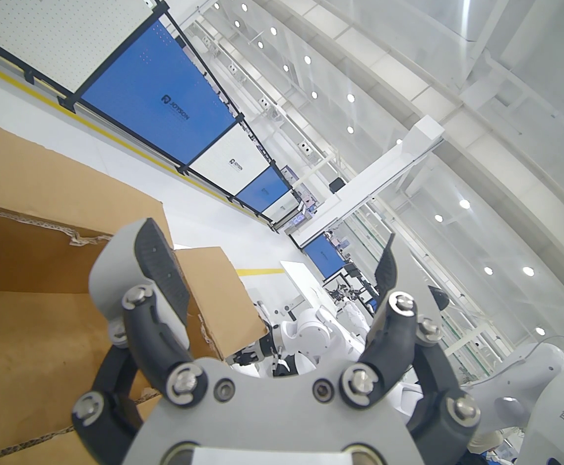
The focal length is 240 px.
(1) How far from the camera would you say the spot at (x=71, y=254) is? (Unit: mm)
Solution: 328mm
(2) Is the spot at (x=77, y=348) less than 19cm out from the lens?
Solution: No
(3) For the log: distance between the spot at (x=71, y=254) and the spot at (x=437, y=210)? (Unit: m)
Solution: 8.737m
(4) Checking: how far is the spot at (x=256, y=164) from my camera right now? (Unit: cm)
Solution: 411.1cm
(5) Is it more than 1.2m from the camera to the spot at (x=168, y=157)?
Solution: Yes
